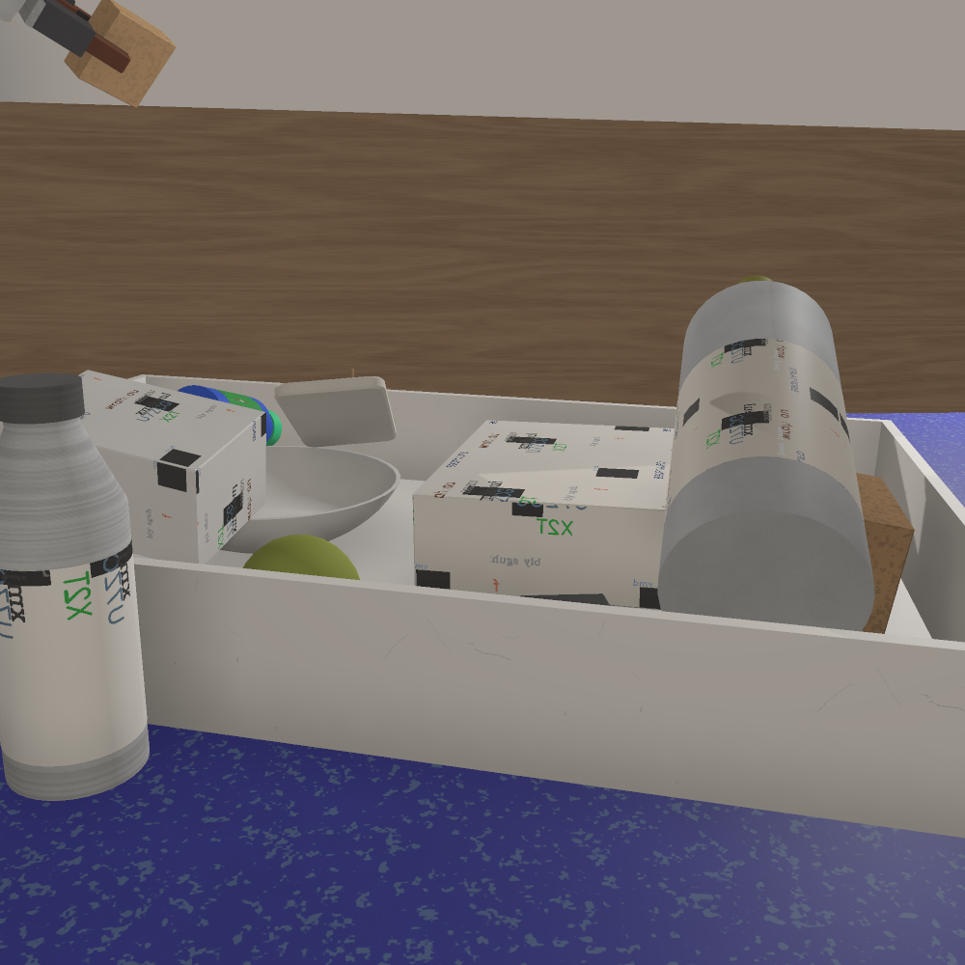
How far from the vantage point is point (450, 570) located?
1.858 ft

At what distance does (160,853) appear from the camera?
0.347 metres

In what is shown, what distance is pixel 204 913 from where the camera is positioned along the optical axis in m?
0.318

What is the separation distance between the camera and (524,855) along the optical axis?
0.349 metres

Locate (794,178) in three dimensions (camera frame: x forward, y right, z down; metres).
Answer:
(1.164, 0.371, -0.362)

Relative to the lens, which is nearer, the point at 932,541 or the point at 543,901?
the point at 543,901

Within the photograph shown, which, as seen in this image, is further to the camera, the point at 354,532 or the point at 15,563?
the point at 354,532

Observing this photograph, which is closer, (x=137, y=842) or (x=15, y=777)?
(x=137, y=842)

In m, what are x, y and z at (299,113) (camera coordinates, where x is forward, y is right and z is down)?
(1.077, -0.201, -0.406)

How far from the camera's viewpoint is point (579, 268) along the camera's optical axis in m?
1.163

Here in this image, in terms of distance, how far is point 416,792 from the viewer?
0.385 meters

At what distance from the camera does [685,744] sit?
37.8 cm

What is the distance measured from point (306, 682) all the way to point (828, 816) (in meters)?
0.213

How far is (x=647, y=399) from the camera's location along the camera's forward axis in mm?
1219

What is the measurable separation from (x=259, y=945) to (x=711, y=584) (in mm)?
224

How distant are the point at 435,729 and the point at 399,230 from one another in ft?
2.713

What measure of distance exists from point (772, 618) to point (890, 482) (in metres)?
0.291
